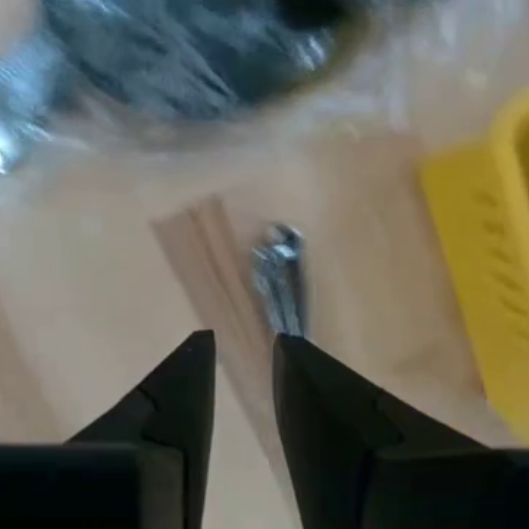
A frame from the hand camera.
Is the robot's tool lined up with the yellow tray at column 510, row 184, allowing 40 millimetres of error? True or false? false
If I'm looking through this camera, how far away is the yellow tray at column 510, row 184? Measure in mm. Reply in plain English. It's roughly 96 millimetres from the lens.
